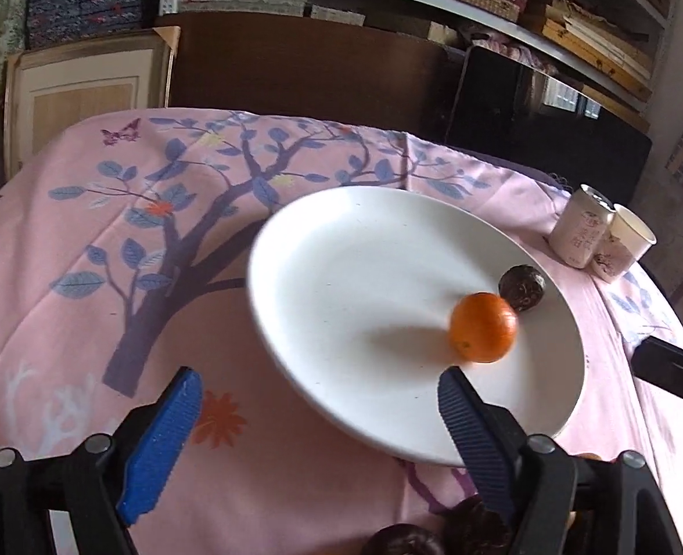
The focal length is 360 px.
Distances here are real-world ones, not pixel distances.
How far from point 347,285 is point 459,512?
0.564 ft

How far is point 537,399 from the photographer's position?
8.24 inches

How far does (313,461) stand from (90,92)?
46.19 inches

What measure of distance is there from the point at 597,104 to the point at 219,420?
146.1 centimetres

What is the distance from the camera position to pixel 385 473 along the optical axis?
0.171 m

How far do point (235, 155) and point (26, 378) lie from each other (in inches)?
12.46

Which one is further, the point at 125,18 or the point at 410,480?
the point at 125,18

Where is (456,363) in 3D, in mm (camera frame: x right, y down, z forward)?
(78, 58, 229)

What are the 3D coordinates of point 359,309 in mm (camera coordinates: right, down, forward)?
(12, 22, 249)

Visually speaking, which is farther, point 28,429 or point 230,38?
point 230,38

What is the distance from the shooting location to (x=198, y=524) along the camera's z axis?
0.426 feet

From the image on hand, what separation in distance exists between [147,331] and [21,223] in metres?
0.182

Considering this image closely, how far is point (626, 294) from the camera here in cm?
35.8

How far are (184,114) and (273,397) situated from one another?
43.6cm

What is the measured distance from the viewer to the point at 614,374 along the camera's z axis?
25.8 centimetres

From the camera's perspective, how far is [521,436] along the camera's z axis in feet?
0.246

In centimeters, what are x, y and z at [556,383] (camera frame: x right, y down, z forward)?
(15.3, 7.4, 21.3)

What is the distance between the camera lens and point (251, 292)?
0.637ft

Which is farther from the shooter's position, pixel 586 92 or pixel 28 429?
pixel 586 92

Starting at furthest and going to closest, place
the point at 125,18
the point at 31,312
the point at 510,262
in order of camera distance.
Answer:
the point at 125,18, the point at 510,262, the point at 31,312

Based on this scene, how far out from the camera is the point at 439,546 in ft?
0.423

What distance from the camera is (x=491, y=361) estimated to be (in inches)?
8.56

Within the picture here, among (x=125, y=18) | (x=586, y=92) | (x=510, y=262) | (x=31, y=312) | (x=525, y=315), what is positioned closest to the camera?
(x=31, y=312)
